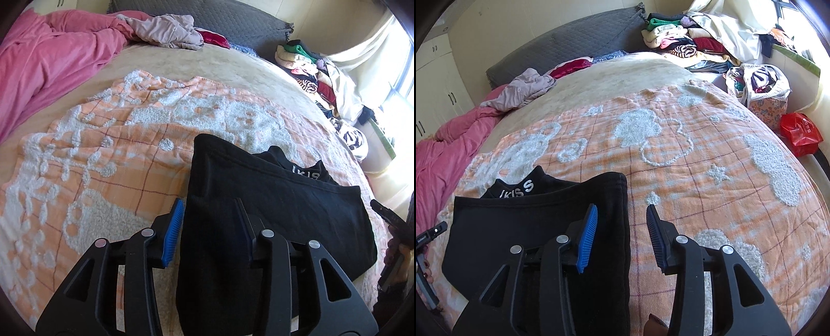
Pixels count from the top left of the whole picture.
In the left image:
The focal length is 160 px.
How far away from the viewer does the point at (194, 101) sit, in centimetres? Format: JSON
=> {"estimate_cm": 31.4}
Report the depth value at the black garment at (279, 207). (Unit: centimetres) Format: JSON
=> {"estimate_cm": 17.5}
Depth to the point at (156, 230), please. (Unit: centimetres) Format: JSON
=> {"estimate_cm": 7.8}
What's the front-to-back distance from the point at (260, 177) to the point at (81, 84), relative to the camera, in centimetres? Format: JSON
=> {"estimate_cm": 10.7}
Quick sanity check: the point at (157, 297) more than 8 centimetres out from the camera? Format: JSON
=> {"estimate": true}
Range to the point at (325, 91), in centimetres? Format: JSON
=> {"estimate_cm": 116.8}
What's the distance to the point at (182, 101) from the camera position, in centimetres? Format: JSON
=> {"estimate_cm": 30.0}
